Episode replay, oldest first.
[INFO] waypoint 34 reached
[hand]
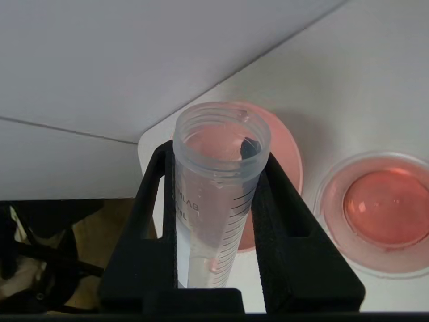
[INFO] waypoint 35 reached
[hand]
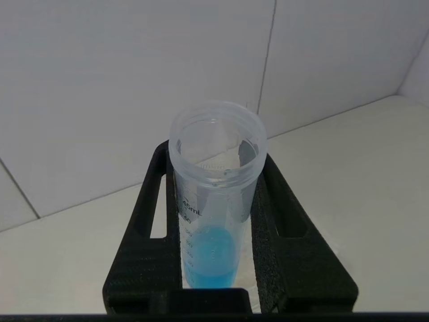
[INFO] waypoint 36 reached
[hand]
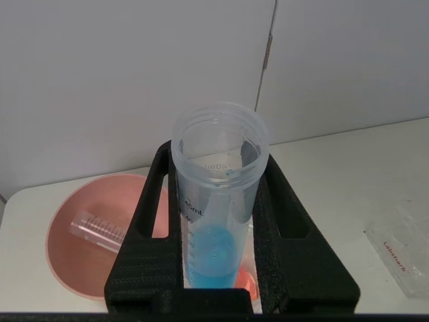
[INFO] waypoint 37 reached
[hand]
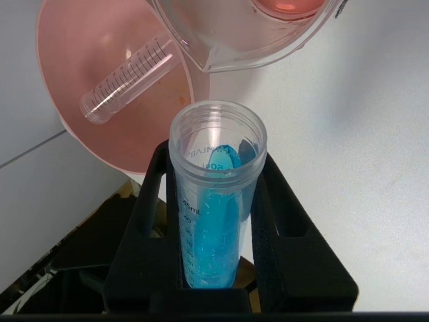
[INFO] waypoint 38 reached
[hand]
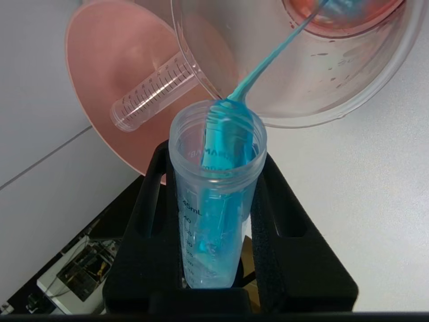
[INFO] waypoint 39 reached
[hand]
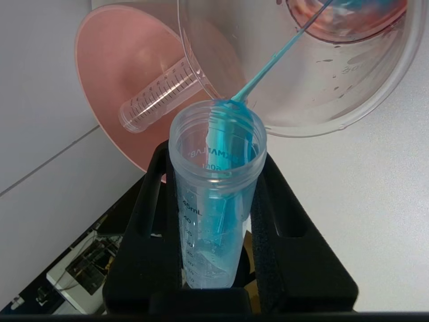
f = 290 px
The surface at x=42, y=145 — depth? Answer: approx. 0.343m
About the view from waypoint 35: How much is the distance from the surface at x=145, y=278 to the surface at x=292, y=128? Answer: approx. 0.574m
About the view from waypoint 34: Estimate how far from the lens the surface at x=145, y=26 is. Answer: approx. 0.259m
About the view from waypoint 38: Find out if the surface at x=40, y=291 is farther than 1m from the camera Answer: yes
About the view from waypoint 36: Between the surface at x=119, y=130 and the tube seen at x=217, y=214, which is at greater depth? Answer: the surface at x=119, y=130
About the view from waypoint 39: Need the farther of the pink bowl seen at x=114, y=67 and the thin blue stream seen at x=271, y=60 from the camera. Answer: the pink bowl
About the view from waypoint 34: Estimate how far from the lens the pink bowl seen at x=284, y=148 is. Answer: approx. 0.288m
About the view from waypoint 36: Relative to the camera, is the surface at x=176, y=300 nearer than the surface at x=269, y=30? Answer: yes
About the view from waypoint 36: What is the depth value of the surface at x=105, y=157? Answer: approx. 0.417m
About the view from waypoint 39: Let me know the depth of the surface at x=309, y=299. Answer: approx. 0.065m
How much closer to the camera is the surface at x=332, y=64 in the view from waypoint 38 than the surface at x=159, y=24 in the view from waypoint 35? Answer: 0.135m
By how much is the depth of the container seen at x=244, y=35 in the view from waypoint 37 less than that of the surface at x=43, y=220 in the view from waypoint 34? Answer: 0.647m
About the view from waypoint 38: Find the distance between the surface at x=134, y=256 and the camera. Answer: approx. 0.072m
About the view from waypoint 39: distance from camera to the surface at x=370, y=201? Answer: approx. 0.254m
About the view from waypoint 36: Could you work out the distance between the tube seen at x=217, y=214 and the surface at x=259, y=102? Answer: approx. 0.341m
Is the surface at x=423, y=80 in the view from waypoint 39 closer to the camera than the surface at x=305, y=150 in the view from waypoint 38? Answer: yes
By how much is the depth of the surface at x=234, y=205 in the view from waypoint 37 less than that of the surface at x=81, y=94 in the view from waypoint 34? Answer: 0.213m
